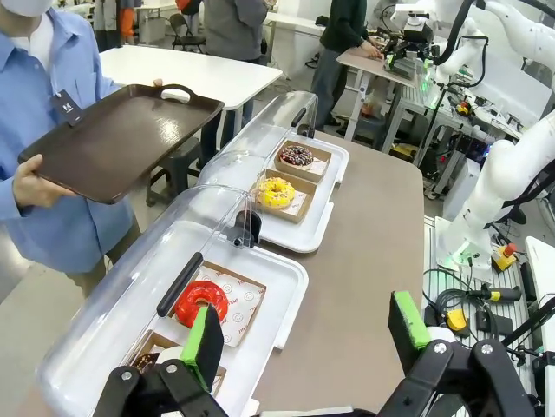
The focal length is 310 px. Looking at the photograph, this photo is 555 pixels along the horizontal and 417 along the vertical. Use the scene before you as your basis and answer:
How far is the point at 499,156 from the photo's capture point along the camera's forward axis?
693mm

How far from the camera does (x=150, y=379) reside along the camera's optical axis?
0.299 feet

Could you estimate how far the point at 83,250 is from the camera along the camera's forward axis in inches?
25.44

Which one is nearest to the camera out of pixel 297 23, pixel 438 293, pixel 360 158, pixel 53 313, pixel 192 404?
pixel 192 404

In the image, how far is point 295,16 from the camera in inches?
125.90

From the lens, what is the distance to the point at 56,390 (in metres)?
0.25

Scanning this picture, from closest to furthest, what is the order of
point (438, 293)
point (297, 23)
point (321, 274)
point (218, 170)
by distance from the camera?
point (218, 170), point (321, 274), point (438, 293), point (297, 23)

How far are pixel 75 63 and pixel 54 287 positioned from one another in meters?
1.38

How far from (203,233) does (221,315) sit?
0.16m

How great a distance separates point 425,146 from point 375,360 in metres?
2.16

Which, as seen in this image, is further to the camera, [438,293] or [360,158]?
[360,158]

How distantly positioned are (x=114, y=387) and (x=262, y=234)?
562 mm

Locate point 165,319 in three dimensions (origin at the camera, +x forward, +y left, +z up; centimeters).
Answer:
(49.6, 19.1, -18.2)

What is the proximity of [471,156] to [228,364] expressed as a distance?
2461 millimetres

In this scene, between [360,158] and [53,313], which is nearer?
[360,158]

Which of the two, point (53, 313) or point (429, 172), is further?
point (429, 172)

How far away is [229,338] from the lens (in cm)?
49.9

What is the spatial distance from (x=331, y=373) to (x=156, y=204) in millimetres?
1692

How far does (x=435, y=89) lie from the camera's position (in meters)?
2.29

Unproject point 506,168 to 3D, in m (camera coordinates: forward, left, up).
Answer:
(0.656, -0.593, 0.116)

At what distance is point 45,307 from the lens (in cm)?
126.0

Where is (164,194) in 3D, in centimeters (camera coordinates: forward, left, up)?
(197.2, 73.7, 12.3)

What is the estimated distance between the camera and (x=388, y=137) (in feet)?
7.57
